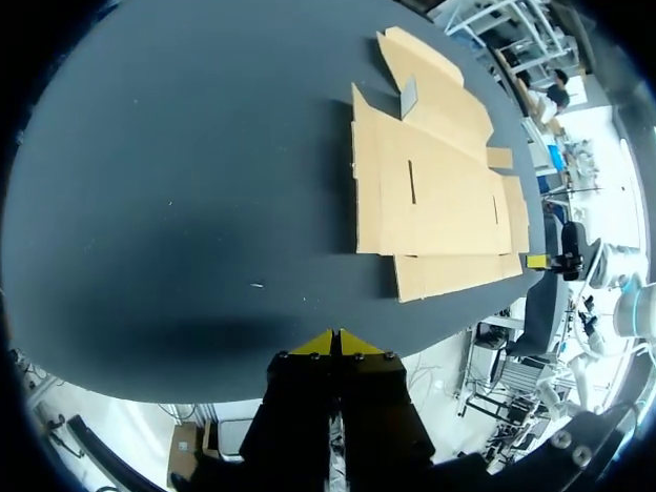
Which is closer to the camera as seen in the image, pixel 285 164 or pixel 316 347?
pixel 316 347

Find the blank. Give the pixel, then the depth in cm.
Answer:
[431,173], 20.5 cm

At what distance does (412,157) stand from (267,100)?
14.3 centimetres

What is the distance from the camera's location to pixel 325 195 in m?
0.156

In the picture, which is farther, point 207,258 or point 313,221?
point 313,221

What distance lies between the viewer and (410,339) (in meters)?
0.181

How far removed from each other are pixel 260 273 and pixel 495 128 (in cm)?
51.7

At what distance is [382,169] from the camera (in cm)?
17.7

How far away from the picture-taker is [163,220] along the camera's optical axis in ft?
0.363

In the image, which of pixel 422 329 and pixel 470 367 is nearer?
pixel 422 329

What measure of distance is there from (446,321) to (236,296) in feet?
0.674

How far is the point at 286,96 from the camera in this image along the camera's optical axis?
0.147 meters

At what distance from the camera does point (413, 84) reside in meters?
0.157

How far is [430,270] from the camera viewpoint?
190mm

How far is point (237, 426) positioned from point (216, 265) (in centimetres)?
91.3

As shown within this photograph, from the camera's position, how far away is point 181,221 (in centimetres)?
11.6

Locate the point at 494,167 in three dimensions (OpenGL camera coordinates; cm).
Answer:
(28.2, 13.8, -28.1)

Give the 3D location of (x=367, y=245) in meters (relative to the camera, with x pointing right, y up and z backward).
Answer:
(0.026, 0.000, -0.146)
